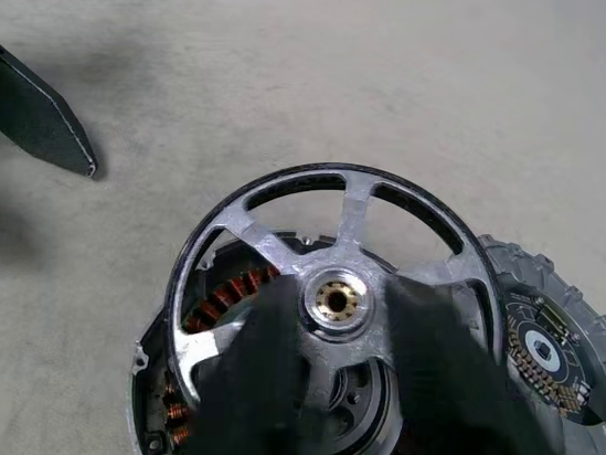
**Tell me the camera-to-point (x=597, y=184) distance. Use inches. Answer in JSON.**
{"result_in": 8.8}

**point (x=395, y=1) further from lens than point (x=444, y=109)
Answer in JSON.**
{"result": true}

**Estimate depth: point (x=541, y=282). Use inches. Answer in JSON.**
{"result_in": 6.2}

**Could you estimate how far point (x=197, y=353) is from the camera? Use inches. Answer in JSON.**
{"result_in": 3.6}

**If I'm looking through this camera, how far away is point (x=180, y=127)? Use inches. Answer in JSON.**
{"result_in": 7.4}

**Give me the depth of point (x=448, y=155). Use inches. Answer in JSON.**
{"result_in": 8.5}

